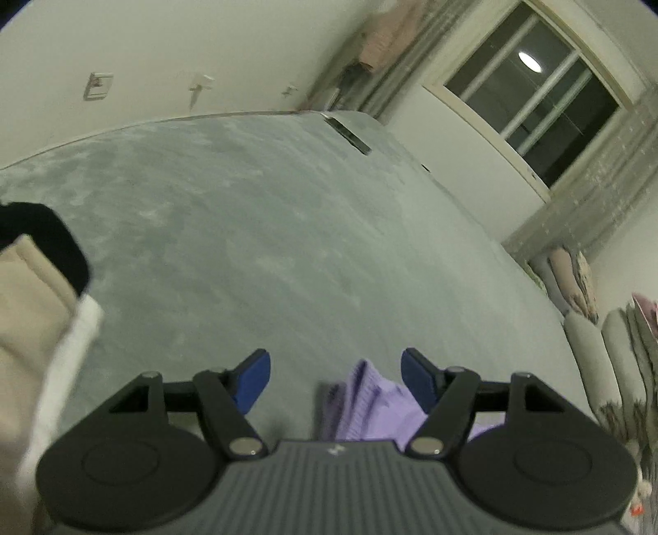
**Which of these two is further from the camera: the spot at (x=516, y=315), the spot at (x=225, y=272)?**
spot at (x=516, y=315)

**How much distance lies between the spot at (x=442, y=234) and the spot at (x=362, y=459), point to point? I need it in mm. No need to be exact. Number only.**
767

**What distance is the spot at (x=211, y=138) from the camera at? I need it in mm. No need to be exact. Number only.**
363

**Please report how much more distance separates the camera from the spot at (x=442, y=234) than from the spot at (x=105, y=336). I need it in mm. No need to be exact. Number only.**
608

